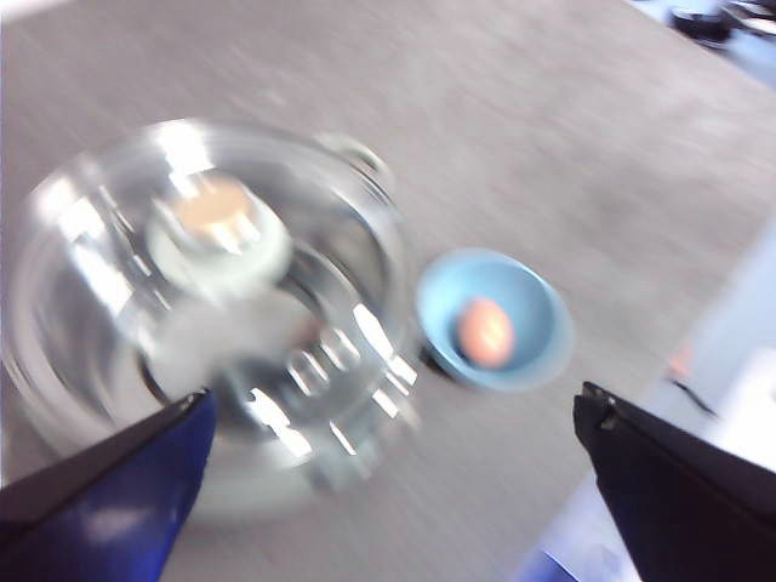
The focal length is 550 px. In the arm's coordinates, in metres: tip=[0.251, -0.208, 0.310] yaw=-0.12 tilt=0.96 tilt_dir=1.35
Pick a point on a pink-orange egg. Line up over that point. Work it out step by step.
Pink-orange egg: pixel (485, 331)
Going straight down, the gripper lands at: (334, 572)
Offset right in the image ≈ 0.112 m
Offset up in the image ≈ 0.174 m
Image right, in the arm's axes = (cos(yaw), sin(yaw)) = (cos(-0.12), sin(-0.12)) = (0.993, -0.120)
Image up, in the arm's axes = (-sin(yaw), cos(yaw)) = (0.120, 0.993)
Move = offset right * image right + offset up * image up = 0.112 * (0.993, -0.120) + 0.174 * (0.120, 0.993) = (0.132, 0.159) m
New position = tip + move = (0.251, -0.208) + (0.132, 0.159) = (0.383, -0.049) m
Length of the move = sqrt(0.132^2 + 0.159^2) = 0.207 m
Lined up to begin with (within 0.02 m)? 0.207 >= 0.02, so no
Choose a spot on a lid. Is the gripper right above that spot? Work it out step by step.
Lid: pixel (220, 292)
Going straight down, the gripper lands at: (334, 572)
Offset right in the image ≈ -0.078 m
Offset up in the image ≈ 0.117 m
Image right, in the arm's axes = (cos(yaw), sin(yaw)) = (cos(-0.12), sin(-0.12)) = (0.993, -0.120)
Image up, in the arm's axes = (-sin(yaw), cos(yaw)) = (0.120, 0.993)
Move = offset right * image right + offset up * image up = -0.078 * (0.993, -0.120) + 0.117 * (0.120, 0.993) = (-0.063, 0.126) m
New position = tip + move = (0.251, -0.208) + (-0.063, 0.126) = (0.188, -0.082) m
Length of the move = sqrt((-0.063)^2 + 0.126^2) = 0.141 m
Lined up (within 0.02 m)? 0.141 >= 0.02, so no
